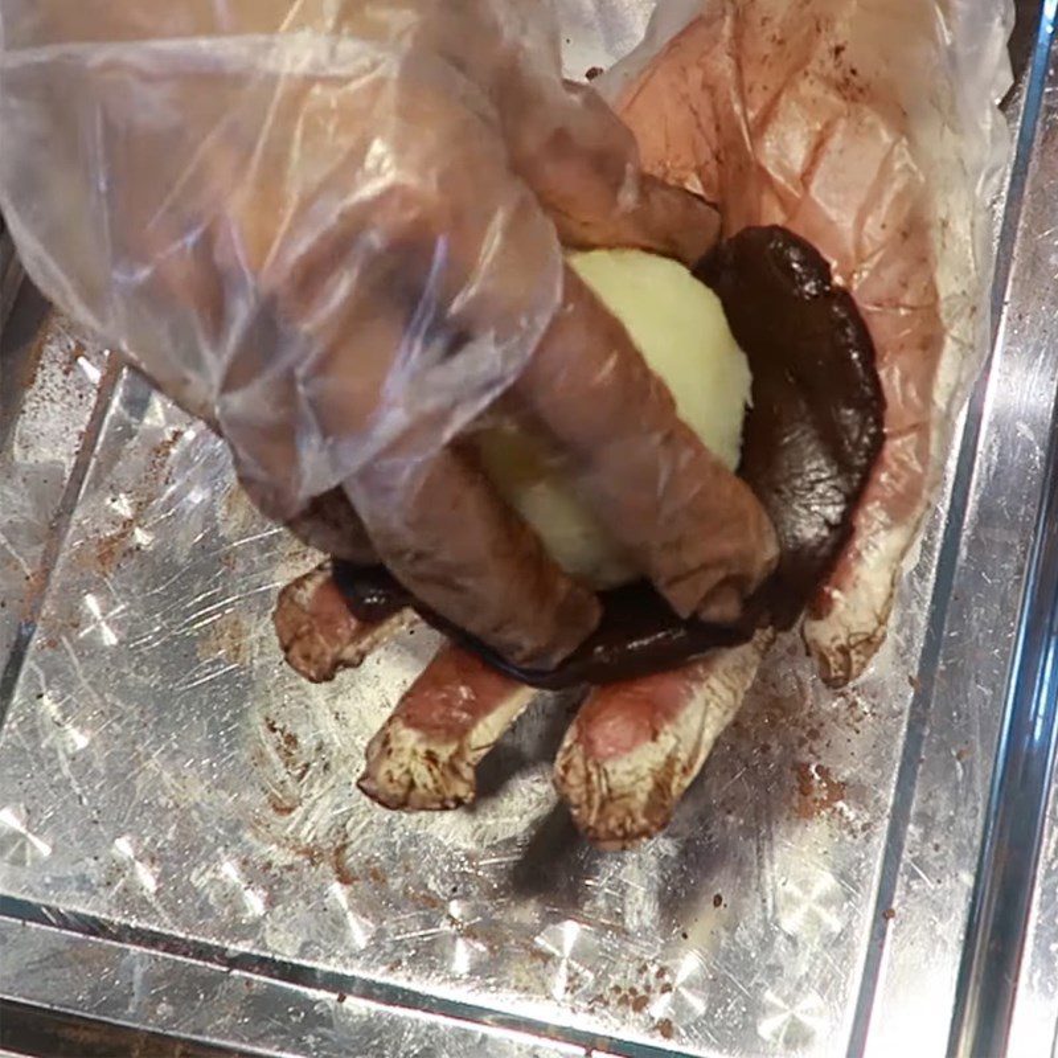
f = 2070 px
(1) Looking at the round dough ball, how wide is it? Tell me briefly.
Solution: Just about 4.7 cm.
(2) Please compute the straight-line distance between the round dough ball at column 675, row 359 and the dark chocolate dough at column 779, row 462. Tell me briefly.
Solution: approx 2.8 cm
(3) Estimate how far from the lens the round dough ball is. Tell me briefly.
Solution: Depth: 31.7 cm.
